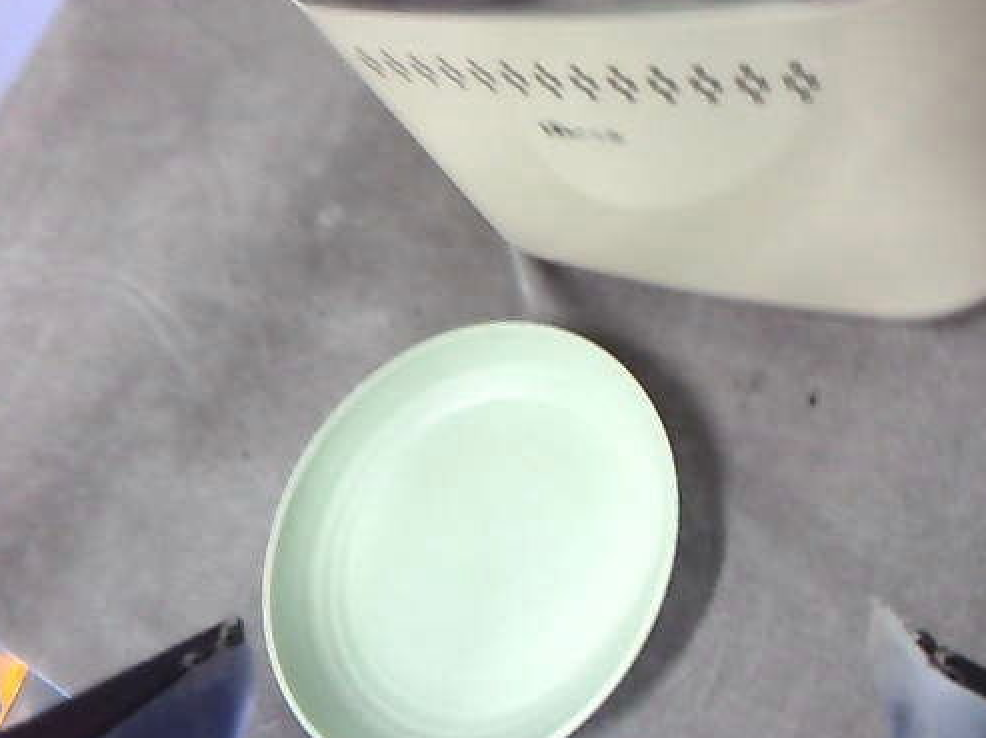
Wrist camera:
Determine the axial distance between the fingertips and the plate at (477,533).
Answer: about 24.1 cm
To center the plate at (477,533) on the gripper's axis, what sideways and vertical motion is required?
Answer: left by 4.0 cm, down by 9.6 cm
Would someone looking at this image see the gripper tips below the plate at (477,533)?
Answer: yes
